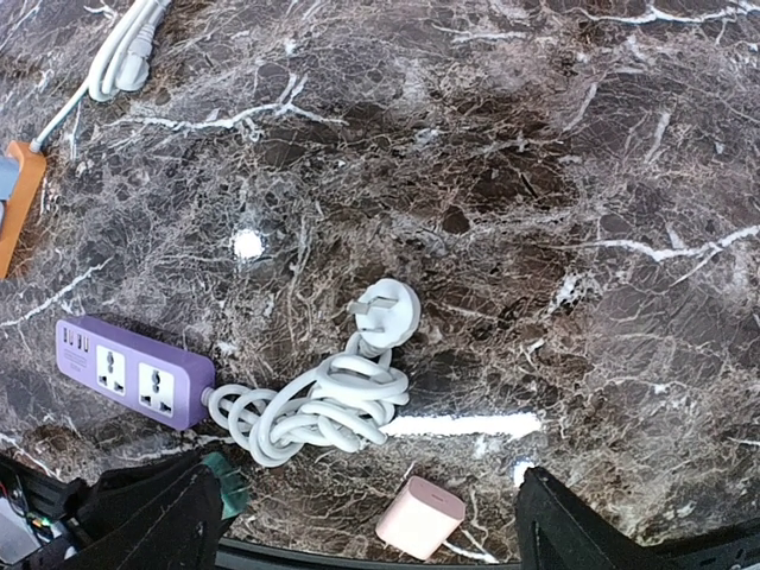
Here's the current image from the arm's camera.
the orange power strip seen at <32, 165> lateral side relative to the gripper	left
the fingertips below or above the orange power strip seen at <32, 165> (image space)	below
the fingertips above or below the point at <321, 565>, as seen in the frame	above
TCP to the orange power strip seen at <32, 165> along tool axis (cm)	25.8
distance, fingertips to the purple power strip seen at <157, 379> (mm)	222
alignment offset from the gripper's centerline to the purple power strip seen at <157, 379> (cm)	15.0 left, 8.3 down
